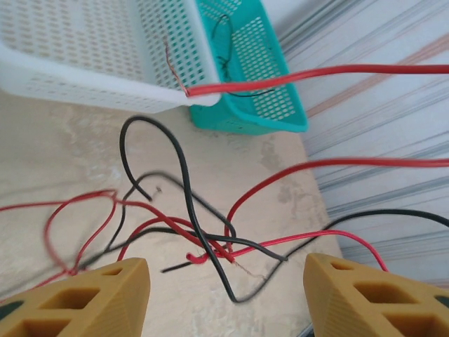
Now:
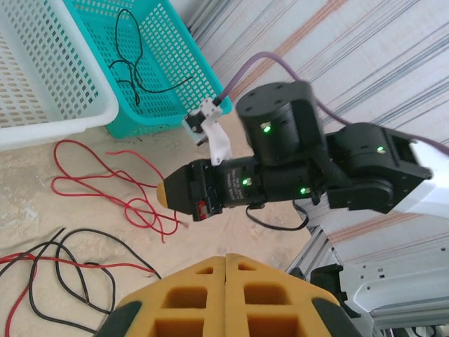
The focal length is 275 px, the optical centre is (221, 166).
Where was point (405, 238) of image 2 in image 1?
out of view
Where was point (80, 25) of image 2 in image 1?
[200, 14]
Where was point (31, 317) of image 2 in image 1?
hidden
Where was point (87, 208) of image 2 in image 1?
[161, 184]
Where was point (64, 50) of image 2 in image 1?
[181, 33]
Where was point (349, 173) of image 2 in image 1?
moved
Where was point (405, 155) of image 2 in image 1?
moved
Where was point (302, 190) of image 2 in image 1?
moved
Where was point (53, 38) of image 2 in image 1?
[173, 21]
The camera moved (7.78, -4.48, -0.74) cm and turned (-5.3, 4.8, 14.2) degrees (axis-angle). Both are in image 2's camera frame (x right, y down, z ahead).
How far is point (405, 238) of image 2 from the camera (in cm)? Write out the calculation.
Same point in image 1: out of view, so can't triangulate
Estimated depth ≈ 68.0 cm
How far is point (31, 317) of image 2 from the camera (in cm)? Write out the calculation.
Same point in image 1: hidden, so can't triangulate
Estimated depth ≈ 28.8 cm
